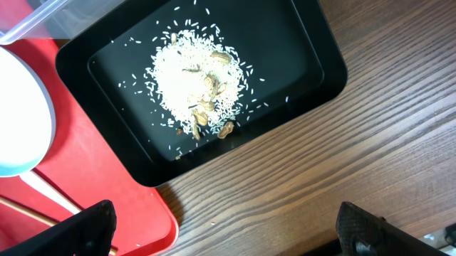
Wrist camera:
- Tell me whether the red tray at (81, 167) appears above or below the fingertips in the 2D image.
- above
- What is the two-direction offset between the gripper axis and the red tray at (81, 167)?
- left: 20.7 centimetres; down: 11.7 centimetres
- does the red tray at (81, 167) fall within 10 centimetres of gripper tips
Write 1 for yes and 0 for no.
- 0
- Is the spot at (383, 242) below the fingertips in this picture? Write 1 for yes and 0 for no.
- 1
